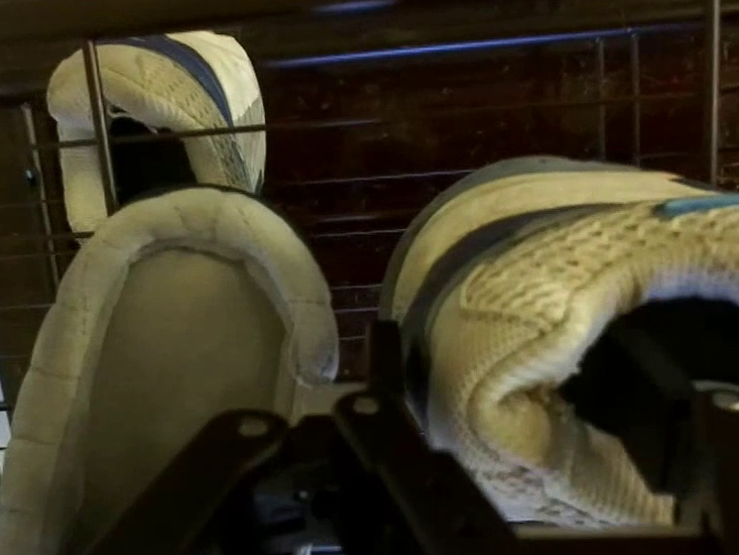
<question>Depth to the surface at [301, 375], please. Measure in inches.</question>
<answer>about 8.0 in</answer>
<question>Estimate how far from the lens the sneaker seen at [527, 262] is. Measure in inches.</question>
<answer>about 6.0 in</answer>
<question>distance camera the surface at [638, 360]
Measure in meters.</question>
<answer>about 0.145 m</answer>
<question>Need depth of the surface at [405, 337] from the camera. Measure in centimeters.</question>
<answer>about 16.6 cm</answer>
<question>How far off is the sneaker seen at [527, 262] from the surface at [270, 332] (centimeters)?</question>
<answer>about 8.9 cm</answer>
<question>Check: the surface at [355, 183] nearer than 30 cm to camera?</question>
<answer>no</answer>
